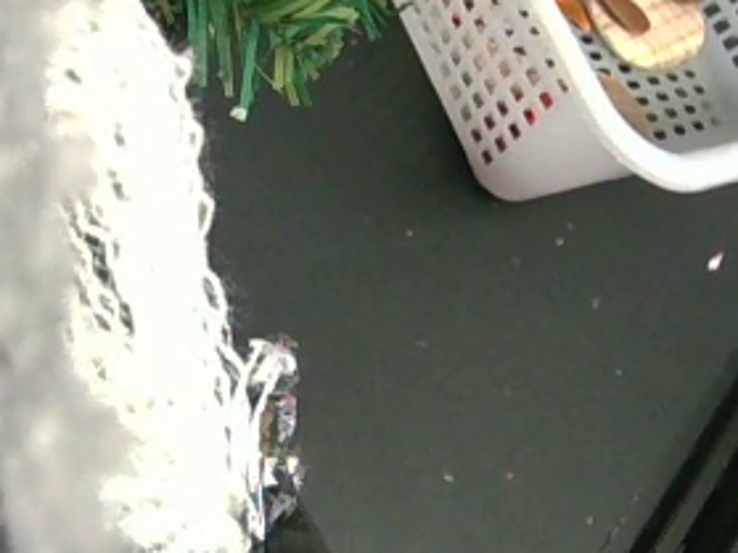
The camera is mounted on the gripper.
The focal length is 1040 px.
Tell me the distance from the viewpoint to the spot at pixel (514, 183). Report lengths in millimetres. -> 444 millimetres
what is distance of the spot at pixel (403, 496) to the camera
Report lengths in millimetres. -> 388 millimetres
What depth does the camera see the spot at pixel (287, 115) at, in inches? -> 16.6 inches
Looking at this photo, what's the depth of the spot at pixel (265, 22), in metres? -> 0.231 metres
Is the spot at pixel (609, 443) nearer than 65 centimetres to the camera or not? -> yes
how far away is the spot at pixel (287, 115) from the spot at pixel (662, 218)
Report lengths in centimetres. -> 20.1 centimetres
